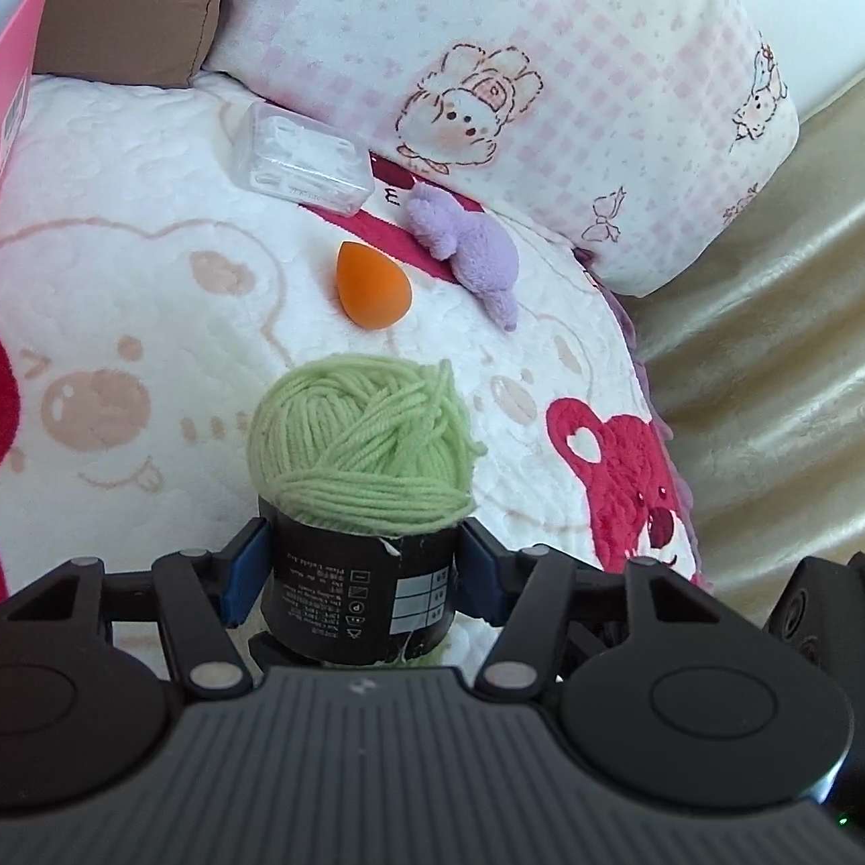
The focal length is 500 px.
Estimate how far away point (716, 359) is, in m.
0.670
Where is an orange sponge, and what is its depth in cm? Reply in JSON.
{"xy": [373, 285], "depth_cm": 26.9}
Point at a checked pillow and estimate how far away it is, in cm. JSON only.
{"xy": [591, 101], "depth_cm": 34.4}
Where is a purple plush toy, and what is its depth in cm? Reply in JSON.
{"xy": [473, 252], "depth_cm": 33.7}
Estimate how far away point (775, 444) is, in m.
0.539
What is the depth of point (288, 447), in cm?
12.9
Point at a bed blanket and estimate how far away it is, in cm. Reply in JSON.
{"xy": [121, 282], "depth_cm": 21.8}
